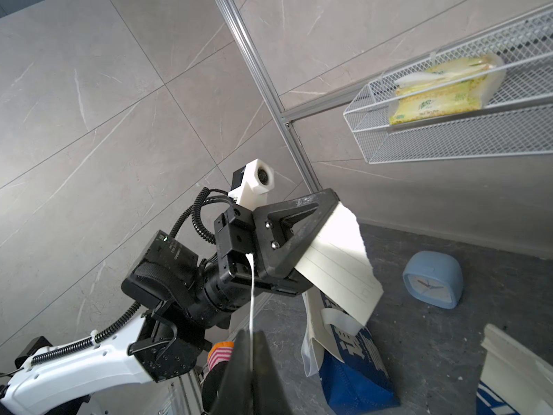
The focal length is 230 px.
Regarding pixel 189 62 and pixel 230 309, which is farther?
pixel 189 62

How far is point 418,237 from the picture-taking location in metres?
0.69

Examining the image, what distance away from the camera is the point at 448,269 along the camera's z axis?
0.49m

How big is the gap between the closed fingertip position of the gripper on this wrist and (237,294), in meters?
0.12

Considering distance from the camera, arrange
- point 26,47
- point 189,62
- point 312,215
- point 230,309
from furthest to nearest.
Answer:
1. point 189,62
2. point 26,47
3. point 230,309
4. point 312,215

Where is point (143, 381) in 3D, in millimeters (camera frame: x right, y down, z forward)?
(-150, 183, 247)

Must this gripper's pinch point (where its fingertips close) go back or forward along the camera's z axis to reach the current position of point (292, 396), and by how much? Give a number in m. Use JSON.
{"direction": "back", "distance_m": 0.032}

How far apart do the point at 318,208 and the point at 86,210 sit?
0.63 meters

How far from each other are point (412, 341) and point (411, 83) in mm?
463

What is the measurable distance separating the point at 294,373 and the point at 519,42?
51.2 cm

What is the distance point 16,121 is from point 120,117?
0.671 ft

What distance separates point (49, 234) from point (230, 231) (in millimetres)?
598

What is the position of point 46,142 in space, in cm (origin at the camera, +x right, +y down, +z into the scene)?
(-53.6, -14.1, 49.0)

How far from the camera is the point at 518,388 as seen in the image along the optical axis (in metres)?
0.24

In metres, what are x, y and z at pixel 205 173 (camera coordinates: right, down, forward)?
(-0.224, -0.099, 0.704)

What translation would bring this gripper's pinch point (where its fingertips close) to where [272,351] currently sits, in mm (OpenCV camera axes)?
(-5, 316, 538)

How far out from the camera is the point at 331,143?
0.76 metres

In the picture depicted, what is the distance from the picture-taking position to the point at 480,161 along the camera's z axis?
51.6cm

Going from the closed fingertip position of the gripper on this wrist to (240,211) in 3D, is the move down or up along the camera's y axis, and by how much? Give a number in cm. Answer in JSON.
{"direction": "up", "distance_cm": 4.8}

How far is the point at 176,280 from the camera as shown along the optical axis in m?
0.21

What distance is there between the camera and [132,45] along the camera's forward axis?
0.57m

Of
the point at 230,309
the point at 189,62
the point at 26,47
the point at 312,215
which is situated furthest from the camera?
the point at 189,62

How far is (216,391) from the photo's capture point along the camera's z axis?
1.720 feet

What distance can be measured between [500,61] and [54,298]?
3.161 ft

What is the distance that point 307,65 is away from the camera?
638mm

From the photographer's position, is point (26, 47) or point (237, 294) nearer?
point (237, 294)
